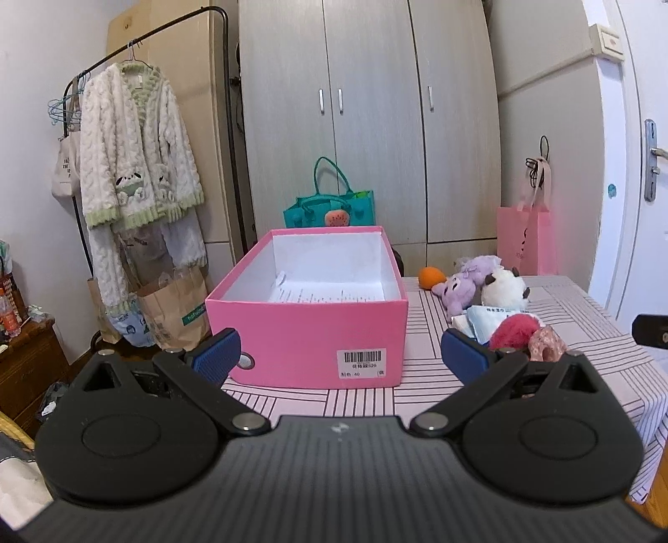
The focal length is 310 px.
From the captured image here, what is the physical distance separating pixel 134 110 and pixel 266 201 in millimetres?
662

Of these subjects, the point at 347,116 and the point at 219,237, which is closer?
the point at 347,116

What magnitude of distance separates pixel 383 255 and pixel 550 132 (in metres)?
0.78

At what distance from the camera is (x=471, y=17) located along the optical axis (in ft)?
3.08

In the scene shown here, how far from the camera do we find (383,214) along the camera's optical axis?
4.067 feet

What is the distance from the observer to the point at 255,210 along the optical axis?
4.047 ft

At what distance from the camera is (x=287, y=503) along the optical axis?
38mm

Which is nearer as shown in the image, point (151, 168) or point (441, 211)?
point (151, 168)

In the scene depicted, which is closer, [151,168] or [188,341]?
[151,168]

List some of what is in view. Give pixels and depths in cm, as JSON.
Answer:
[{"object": "red fluffy scrunchie", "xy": [516, 330], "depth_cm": 28.6}, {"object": "purple plush", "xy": [459, 288], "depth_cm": 44.9}, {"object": "white plush", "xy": [503, 288], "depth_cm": 40.7}, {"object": "fleece robe", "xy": [134, 167], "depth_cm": 90.6}, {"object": "orange ball", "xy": [432, 277], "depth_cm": 53.4}, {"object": "open pink box", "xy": [307, 330], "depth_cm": 29.8}]

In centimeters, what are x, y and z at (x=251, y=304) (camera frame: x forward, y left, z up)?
(29.2, 8.3, -4.4)

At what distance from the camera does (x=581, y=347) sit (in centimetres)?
32.6

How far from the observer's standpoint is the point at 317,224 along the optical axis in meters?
1.05

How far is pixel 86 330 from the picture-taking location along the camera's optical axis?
1.23 meters

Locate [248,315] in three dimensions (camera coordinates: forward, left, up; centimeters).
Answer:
(29.6, 8.8, -5.6)

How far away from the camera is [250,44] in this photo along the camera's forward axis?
39.83 inches

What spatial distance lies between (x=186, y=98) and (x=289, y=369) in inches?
53.50

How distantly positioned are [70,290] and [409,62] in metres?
1.88
